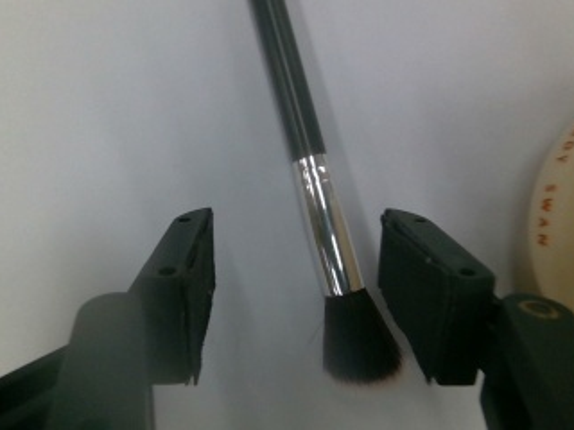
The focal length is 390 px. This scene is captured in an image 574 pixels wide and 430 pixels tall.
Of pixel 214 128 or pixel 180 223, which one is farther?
pixel 214 128

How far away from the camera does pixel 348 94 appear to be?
13.8 centimetres

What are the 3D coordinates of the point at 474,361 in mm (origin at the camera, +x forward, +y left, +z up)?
(76, -35, -28)

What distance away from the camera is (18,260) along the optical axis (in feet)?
0.488

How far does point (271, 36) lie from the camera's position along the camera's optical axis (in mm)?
131

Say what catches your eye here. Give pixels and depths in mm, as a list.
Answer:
- ferrule [323, 223]: 129 mm

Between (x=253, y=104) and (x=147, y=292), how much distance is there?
0.300ft

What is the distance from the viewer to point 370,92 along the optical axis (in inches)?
5.39

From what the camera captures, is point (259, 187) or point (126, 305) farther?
point (259, 187)

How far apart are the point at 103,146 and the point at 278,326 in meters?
0.095

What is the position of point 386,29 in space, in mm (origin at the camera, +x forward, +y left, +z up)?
(136, -34, 64)

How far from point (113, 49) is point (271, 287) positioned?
0.356 ft

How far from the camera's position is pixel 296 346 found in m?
0.139

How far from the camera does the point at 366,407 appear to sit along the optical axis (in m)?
0.137

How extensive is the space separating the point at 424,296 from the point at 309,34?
101 millimetres

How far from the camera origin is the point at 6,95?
5.85 inches

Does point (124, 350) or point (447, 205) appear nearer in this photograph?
point (124, 350)

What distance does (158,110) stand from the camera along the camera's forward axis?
14.3 cm
